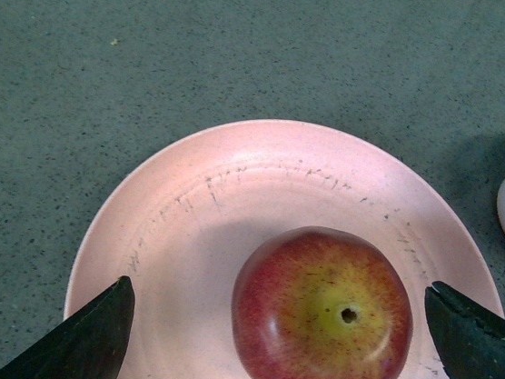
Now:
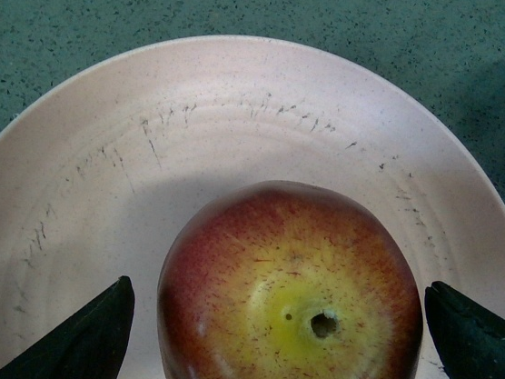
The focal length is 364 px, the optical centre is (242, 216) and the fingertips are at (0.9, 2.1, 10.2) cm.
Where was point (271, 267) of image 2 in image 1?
[318, 278]
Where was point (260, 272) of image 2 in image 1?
[311, 281]
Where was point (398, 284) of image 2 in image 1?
[394, 292]
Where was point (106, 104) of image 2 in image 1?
[183, 167]
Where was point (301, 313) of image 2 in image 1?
[335, 307]
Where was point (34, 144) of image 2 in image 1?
[134, 195]
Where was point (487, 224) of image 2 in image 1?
[466, 262]
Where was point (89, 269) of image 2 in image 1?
[170, 287]
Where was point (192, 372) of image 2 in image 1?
[268, 342]
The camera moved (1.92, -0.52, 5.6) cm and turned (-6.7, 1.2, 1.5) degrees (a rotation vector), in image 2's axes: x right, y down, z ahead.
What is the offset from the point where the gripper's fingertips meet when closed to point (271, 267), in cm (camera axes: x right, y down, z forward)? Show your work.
In image 1: (318, 278)
Lens distortion: small
Corrected for the turn = (318, 278) rotated by (6.7, -1.2, -1.5) degrees = (310, 233)
Disparity in x = 310 − 271 = 39 px
Pixels from centre = 310 − 242 = 68 px
Depth = (focal length × move right − pixels from centre × move ahead) ÷ disparity = (364 × 1.92 − 68 × 5.6) ÷ 39 = (698.88 − 380.8) ÷ 39 = 318.08 ÷ 39 = 8.2 cm
Right of the camera = (x − centre x) × depth ÷ focal length = (271 − 242) × 8.2 ÷ 364 = 0.7 cm
Down from the camera = (y − centre y) × depth ÷ focal length = (267 − 216) × 8.2 ÷ 364 = 1.1 cm
From the fingertips = (right, down, depth) − fingertips = (0.7, 1.1, 8.2) − (0.9, 2.1, 10.2) = (-0.2, -1.0, -2.0) cm
Would closing now pinch that exact spot? no
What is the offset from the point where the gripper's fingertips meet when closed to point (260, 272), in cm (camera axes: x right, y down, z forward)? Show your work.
In image 1: (311, 281)
Lens distortion: small
Corrected for the turn = (311, 281) rotated by (6.7, -1.2, -1.5) degrees = (303, 236)
Disparity in x = 303 − 260 = 43 px
Pixels from centre = 303 − 242 = 61 px
Depth = (focal length × move right − pixels from centre × move ahead) ÷ disparity = (364 × 1.92 − 61 × 5.6) ÷ 43 = (698.88 − 341.6) ÷ 43 = 357.28 ÷ 43 = 8.3 cm
Right of the camera = (x − centre x) × depth ÷ focal length = (260 − 242) × 8.3 ÷ 364 = 0.4 cm
Down from the camera = (y − centre y) × depth ÷ focal length = (272 − 216) × 8.3 ÷ 364 = 1.3 cm
From the fingertips = (right, down, depth) − fingertips = (0.4, 1.3, 8.3) − (0.9, 2.1, 10.2) = (-0.5, -0.8, -1.9) cm
Would closing now pinch that exact spot? maybe
